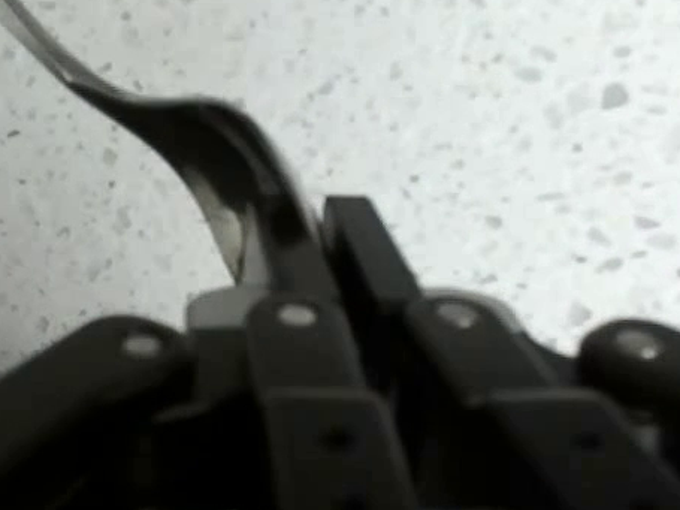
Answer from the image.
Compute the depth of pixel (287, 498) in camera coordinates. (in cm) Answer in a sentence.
From the viewpoint of this photo, pixel (287, 498) is 9.3 cm away.
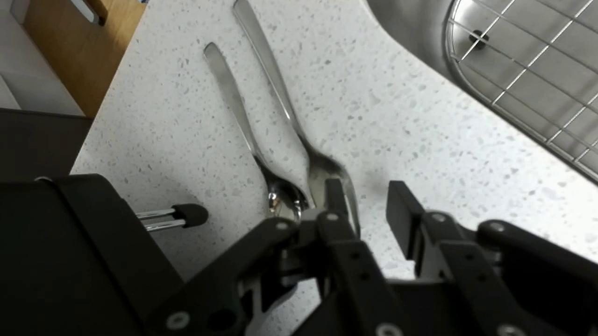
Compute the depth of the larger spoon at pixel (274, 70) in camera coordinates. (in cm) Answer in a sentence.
From the viewpoint of this photo, the larger spoon at pixel (274, 70) is 21.7 cm away.
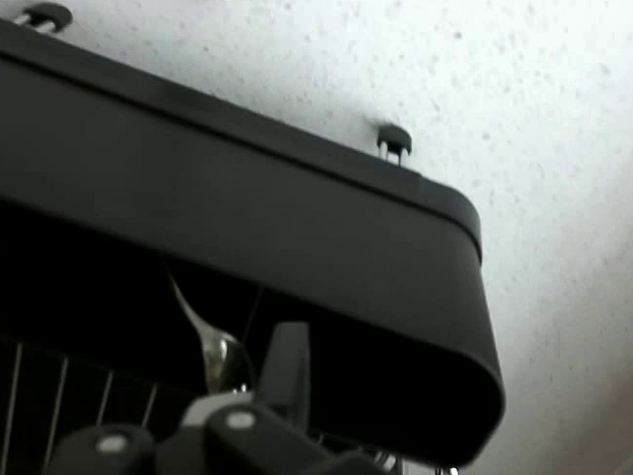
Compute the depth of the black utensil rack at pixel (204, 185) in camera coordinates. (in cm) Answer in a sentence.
From the viewpoint of this photo, the black utensil rack at pixel (204, 185) is 28.1 cm away.
